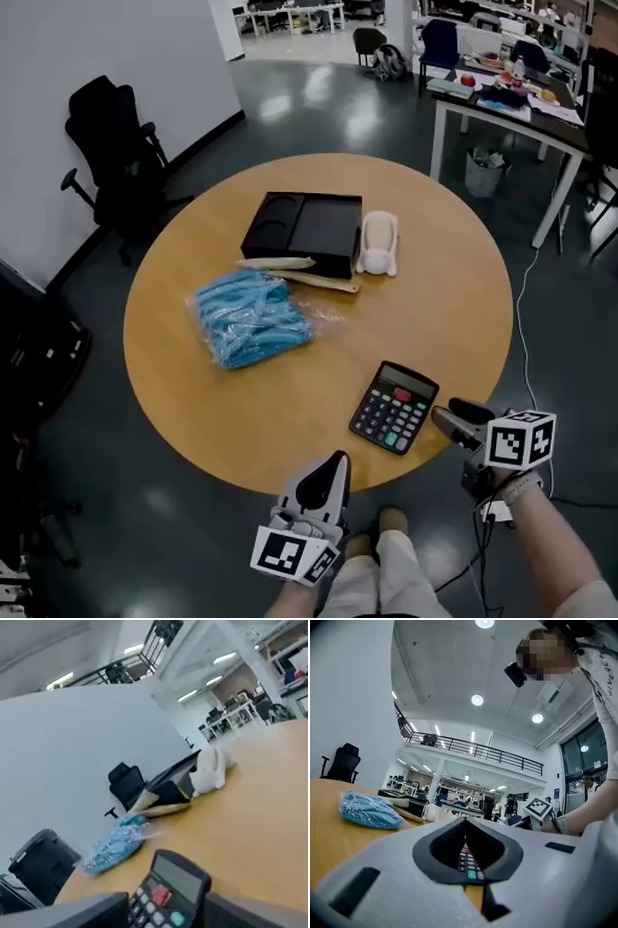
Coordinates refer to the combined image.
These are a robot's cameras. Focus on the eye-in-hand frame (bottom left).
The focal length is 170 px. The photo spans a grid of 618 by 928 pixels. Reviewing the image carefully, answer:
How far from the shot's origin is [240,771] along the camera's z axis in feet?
1.373

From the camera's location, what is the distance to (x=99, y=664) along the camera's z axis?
558.7cm

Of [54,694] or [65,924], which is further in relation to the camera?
[54,694]

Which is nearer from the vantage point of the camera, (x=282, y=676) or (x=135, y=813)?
(x=135, y=813)

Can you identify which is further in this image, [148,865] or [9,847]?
[9,847]

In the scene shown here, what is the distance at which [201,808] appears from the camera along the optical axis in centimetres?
37.6

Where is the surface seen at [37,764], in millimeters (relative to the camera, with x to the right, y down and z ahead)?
(-1500, -167, 2055)

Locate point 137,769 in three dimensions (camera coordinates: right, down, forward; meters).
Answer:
(-0.216, -0.065, 2.354)

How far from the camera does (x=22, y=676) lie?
13.416 ft

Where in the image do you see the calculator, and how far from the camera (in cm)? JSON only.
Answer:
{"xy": [158, 924], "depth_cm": 13.2}

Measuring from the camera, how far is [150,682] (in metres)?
4.537

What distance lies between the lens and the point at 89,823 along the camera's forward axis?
7.047 ft

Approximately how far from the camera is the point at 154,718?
2805mm

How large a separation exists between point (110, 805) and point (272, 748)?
2.160 metres

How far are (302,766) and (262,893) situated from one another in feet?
0.788

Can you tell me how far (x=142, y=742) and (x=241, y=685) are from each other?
17.073ft

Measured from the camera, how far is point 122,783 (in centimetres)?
234.3

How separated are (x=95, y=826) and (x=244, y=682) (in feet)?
21.286
